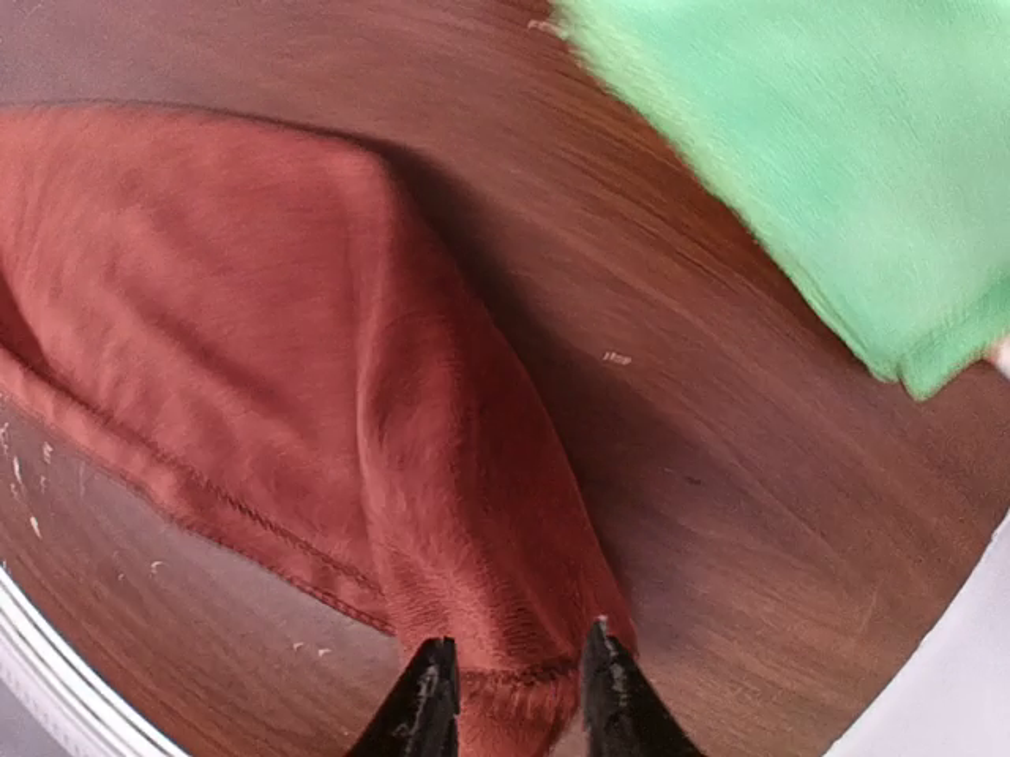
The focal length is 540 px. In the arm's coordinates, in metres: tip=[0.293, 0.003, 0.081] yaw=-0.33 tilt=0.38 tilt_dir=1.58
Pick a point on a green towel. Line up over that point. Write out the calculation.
Green towel: at (846, 122)
Spot straight below the gripper: (549, 541)
Offset right in the image ≈ 0.074 m
Offset up in the image ≈ 0.110 m
Image right, in the arm's axes = (cos(yaw), sin(yaw)) = (cos(-0.33), sin(-0.33)) = (0.946, -0.324)
Image up, in the arm's axes = (-sin(yaw), cos(yaw)) = (0.324, 0.946)
Move = offset right × image right + offset up × image up = 0.074 × (0.946, -0.324) + 0.110 × (0.324, 0.946) = (0.106, 0.080) m
New position = tip + move = (0.293, 0.003) + (0.106, 0.080) = (0.399, 0.083) m
Length of the move = √(0.106² + 0.080²) = 0.133 m
Lined up to begin with (within 0.02 m)? 0.133 ≥ 0.02, so no
